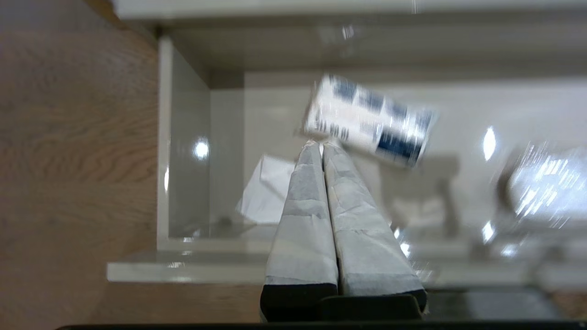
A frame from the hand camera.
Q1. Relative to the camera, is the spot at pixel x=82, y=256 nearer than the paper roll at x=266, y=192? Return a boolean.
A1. false

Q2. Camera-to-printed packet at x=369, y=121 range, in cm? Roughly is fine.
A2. approx. 47 centimeters

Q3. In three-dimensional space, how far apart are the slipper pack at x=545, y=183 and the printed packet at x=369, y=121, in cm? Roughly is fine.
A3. approx. 30 centimeters

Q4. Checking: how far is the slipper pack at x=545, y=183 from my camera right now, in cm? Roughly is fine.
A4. approx. 46 centimeters

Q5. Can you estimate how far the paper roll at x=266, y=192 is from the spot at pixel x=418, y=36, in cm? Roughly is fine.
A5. approx. 32 centimeters

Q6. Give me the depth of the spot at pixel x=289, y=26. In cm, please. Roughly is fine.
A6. approx. 36 centimeters

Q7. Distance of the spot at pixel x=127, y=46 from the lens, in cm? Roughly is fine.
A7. approx. 96 centimeters

